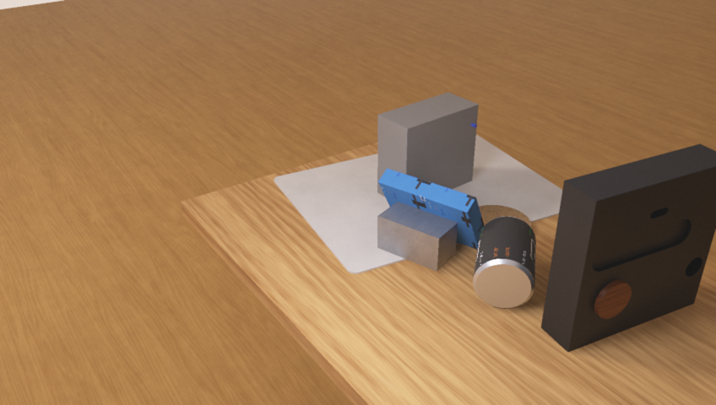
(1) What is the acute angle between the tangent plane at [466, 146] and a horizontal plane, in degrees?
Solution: 90
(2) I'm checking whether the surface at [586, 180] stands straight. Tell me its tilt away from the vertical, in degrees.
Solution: 90
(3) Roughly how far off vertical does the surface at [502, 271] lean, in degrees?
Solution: 0
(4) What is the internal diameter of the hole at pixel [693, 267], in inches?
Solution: 1
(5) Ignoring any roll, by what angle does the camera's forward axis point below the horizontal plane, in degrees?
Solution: 30
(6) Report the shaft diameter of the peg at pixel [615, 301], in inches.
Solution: 2
